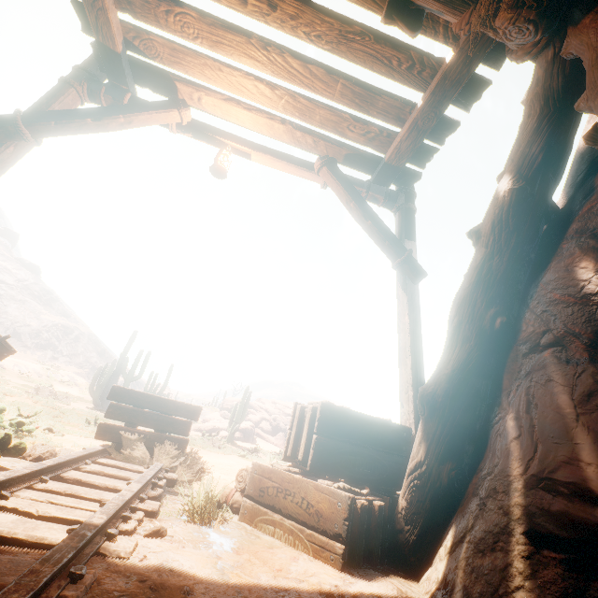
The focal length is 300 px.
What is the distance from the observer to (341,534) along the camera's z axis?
2.04 m

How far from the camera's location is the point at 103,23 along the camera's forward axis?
10.9 feet

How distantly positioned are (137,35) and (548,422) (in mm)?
5336

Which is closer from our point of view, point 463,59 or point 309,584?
point 309,584

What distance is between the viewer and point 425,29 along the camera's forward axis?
2850 mm

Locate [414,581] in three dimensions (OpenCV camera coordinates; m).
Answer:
(0.84, 2.05, 2.17)

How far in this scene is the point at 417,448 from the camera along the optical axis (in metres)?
2.45

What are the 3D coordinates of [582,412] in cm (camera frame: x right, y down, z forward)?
(151, 60, 159)

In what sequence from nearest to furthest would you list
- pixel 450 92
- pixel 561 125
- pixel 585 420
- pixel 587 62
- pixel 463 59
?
pixel 585 420, pixel 587 62, pixel 561 125, pixel 463 59, pixel 450 92

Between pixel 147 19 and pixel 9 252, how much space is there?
74.7m

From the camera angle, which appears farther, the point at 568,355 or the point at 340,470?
the point at 340,470

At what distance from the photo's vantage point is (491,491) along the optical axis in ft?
5.98

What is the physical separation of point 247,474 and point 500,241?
3.22 metres

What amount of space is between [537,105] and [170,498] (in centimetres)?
486

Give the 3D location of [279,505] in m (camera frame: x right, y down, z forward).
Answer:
(-0.16, 1.67, 2.42)

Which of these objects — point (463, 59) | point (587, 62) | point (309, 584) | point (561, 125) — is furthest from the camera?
point (463, 59)

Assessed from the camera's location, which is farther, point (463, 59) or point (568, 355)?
point (463, 59)

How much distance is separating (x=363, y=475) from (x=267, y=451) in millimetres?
17692

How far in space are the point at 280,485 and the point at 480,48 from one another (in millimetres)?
4341

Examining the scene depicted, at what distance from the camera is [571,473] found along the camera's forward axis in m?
1.50

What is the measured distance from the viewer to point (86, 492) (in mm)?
2229

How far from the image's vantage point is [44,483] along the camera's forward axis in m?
2.21

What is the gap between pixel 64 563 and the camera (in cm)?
120
